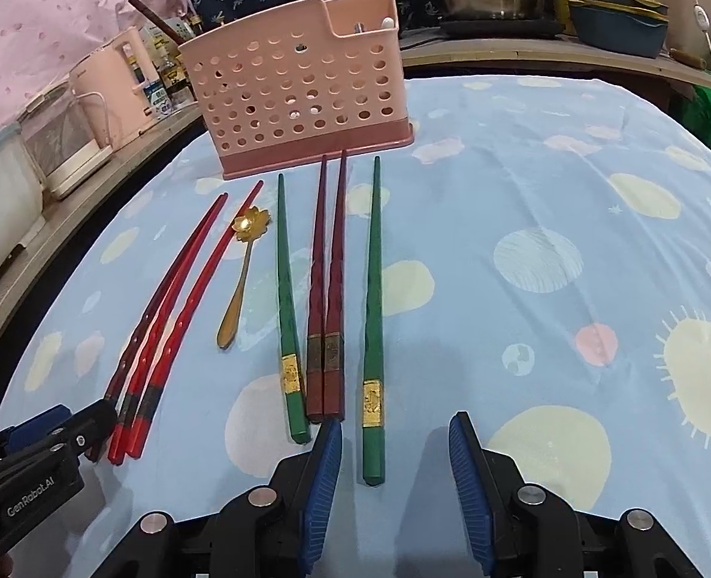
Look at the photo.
Prompt: Of the two, the basket @ x=297, y=93 and the gold spoon @ x=240, y=285, which one is farther back?
Response: basket

Prompt: Of the point at x=279, y=305 and the point at x=572, y=437, which one is farther from the camera?
Response: point at x=279, y=305

Prompt: Please tell me the depth of the point at x=444, y=109 as seen from the camera. Report lengths in millimetres. Number only.
Response: 354

